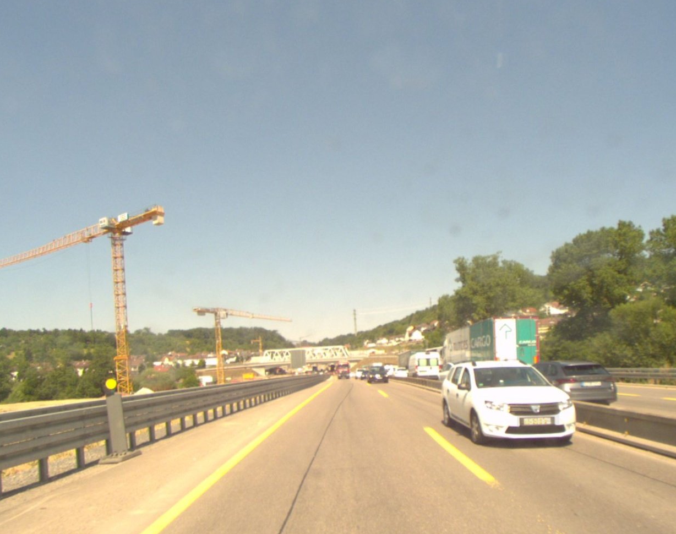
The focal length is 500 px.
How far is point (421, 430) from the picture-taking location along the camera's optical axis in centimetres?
1102

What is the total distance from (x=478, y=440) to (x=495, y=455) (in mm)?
1635

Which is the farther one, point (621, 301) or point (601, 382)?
point (621, 301)

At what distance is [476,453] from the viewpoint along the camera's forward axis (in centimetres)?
812

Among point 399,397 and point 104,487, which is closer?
point 104,487

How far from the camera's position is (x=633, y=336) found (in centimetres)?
7399

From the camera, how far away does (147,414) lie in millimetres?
10635

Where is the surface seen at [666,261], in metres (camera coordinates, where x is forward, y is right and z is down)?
(78.43, 50.74, -0.36)

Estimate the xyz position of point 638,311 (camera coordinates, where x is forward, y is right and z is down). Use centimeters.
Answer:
(7363, 4438, 679)

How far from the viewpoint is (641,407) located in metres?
14.4

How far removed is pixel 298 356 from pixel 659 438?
3526 centimetres

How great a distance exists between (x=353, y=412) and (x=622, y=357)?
72630 millimetres

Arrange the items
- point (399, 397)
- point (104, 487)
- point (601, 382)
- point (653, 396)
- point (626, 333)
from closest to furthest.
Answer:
point (104, 487) → point (601, 382) → point (653, 396) → point (399, 397) → point (626, 333)

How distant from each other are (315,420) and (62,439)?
8140mm

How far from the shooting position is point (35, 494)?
683 cm

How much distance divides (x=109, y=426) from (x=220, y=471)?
248 cm

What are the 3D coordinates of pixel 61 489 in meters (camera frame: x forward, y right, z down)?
(7.04, -4.15, 3.31)

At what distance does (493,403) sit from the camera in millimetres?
9655

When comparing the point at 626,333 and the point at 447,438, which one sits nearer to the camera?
the point at 447,438

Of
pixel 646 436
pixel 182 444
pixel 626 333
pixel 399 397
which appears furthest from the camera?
pixel 626 333

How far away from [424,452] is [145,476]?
4667 mm

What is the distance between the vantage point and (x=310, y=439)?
10743 mm

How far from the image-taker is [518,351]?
28050 millimetres
